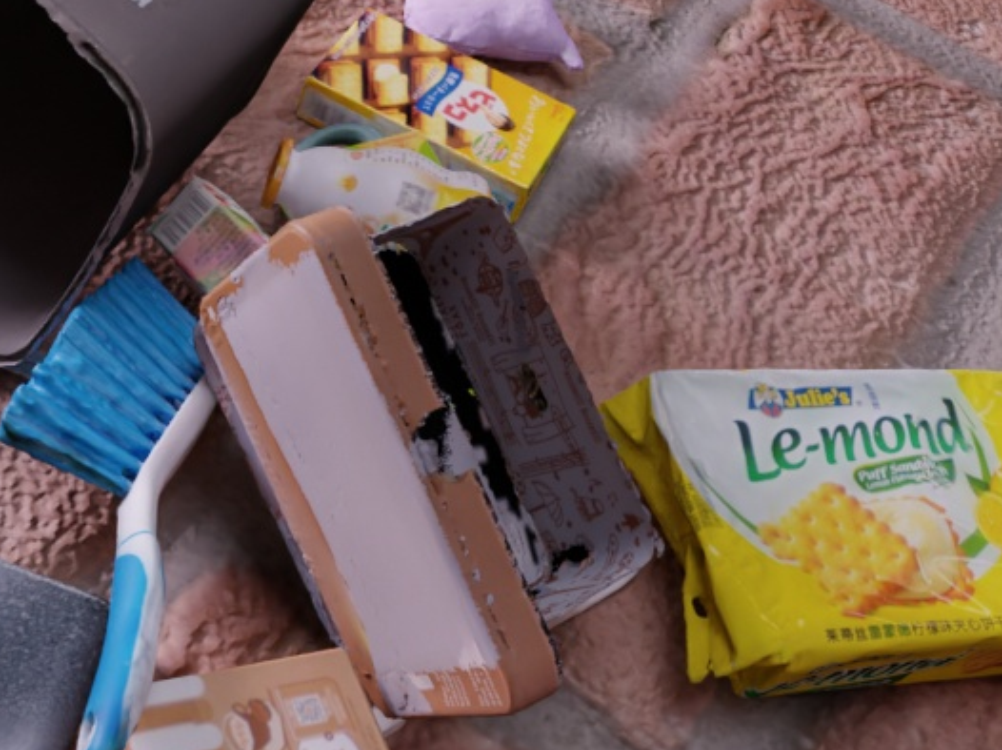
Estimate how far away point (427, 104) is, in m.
0.976
